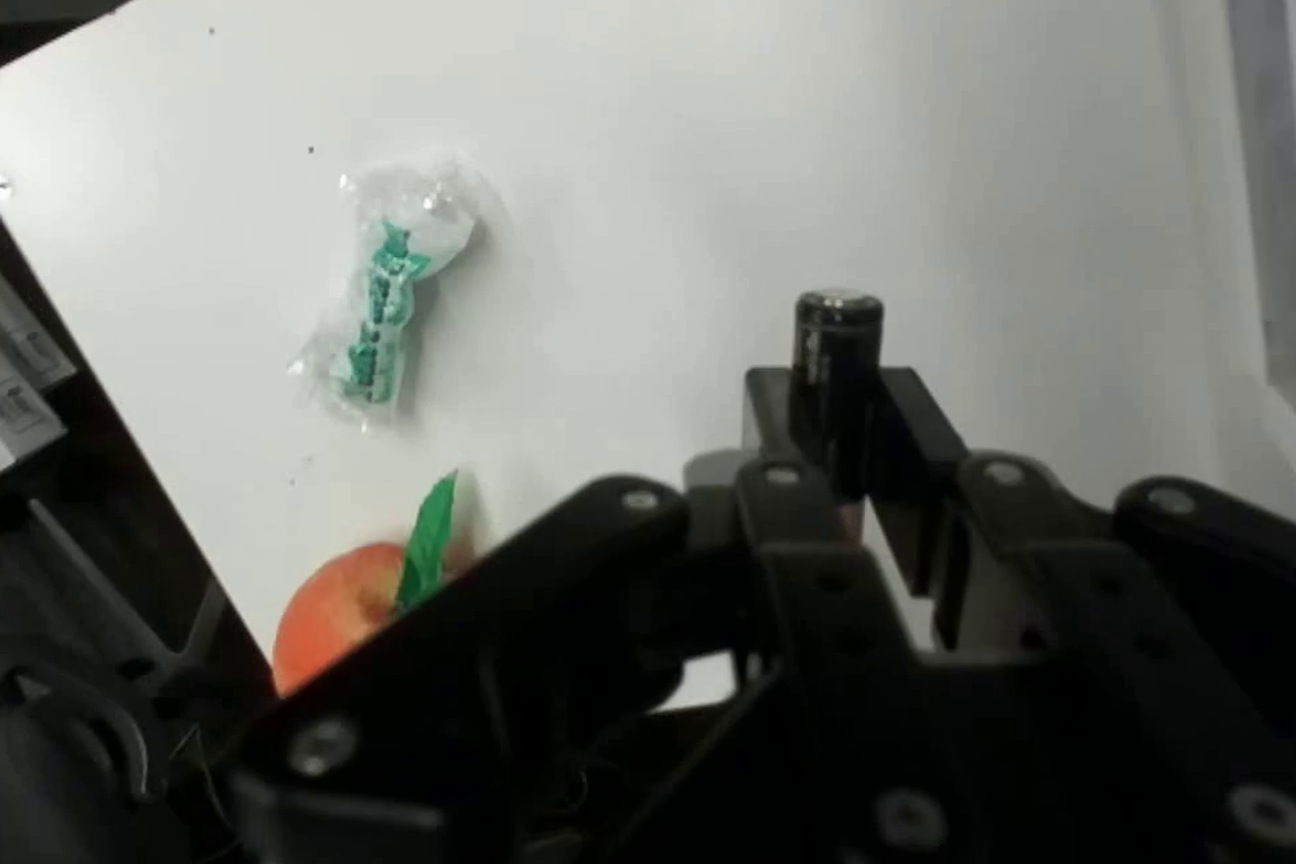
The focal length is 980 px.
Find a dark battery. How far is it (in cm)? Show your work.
Pixel: (838, 316)
Edges: (791, 393), (872, 399)
Size in the image = sqrt((872 - 791)**2 + (399 - 393)**2) = 81 px
Real size ~ 1.3 cm
Depth = focal length * real size / size in the image = 980 * 1.3 / 81 = 15.7 cm
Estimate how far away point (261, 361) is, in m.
0.35
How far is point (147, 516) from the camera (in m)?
1.40
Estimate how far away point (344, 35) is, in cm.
29.1
